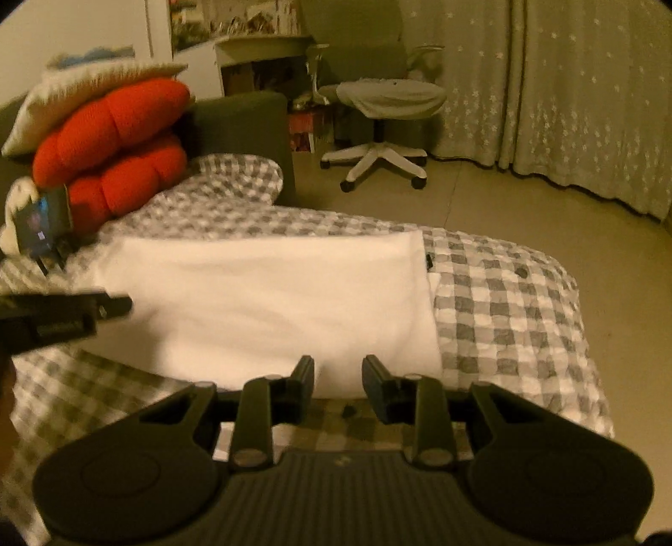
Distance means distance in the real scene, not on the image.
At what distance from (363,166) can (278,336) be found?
1.318 metres

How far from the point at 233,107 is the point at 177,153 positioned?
0.155 meters

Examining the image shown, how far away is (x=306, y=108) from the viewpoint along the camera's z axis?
69.02 inches

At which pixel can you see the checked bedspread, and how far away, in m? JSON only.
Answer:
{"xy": [505, 312], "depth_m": 0.256}

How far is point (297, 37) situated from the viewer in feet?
4.070

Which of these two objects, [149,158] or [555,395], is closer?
[555,395]

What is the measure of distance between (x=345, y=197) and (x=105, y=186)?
3.375 feet

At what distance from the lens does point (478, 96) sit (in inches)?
55.34

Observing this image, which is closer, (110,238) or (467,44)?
(110,238)

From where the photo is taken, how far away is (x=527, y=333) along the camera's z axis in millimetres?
234

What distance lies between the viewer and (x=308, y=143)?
1875mm

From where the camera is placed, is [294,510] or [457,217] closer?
[294,510]

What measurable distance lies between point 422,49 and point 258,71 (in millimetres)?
903

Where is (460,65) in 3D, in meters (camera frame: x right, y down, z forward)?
(0.657, -1.127, 1.336)

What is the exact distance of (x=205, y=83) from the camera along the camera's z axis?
3.361 ft

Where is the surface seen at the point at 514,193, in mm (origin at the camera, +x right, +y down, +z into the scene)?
(910, -419, 1401)

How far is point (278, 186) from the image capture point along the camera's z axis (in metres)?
0.607

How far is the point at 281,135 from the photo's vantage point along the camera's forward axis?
71.3cm
